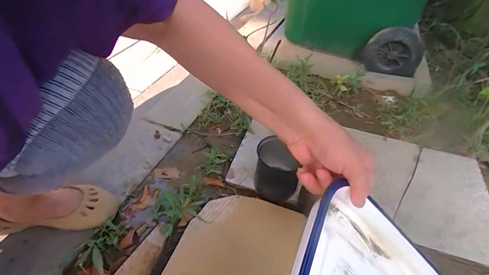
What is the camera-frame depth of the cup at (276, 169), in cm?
58.8
